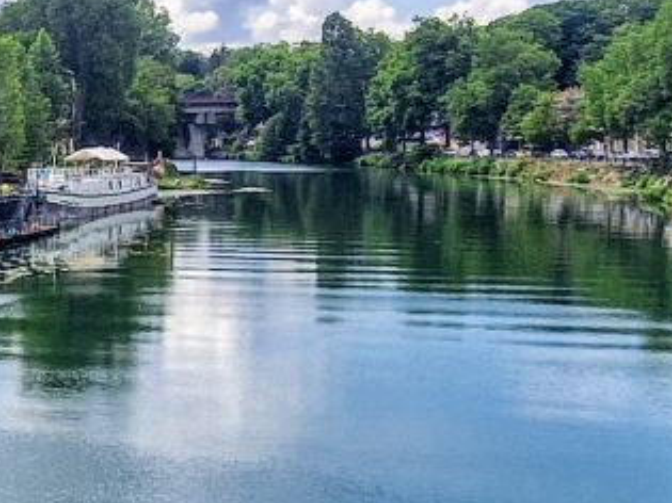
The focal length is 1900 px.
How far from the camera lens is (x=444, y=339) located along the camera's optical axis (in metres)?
49.4

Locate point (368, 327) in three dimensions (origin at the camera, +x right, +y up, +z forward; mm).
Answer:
(618, -2038, 52067)

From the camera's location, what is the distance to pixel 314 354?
46138mm

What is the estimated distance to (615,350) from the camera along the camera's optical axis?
4832cm

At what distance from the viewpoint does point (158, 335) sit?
49740 millimetres

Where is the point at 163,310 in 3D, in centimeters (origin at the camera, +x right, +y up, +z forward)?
(-531, -175, 5647)

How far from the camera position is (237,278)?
6725 centimetres

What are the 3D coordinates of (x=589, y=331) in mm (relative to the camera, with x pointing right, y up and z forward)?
(6406, -2124, 52464)

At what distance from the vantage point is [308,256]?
77073mm

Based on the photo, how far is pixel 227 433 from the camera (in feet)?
113

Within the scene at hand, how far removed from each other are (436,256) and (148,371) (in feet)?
119

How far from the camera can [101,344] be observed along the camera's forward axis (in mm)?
47697

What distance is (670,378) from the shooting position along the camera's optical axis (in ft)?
144
